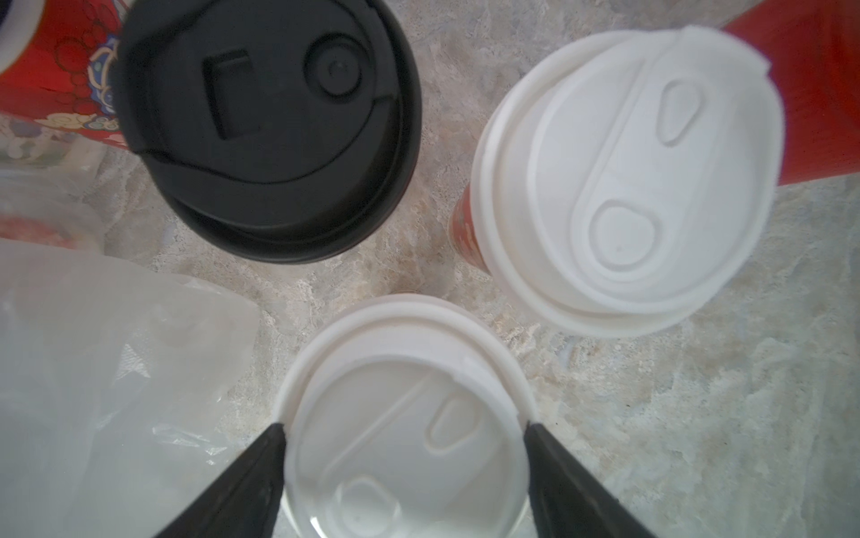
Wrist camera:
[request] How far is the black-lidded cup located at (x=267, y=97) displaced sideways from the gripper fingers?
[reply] 4.3 centimetres left
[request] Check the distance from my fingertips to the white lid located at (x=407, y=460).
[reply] roughly 0.9 centimetres
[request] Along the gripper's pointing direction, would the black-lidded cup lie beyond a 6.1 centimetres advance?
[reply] no
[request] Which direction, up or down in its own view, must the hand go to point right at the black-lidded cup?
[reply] up
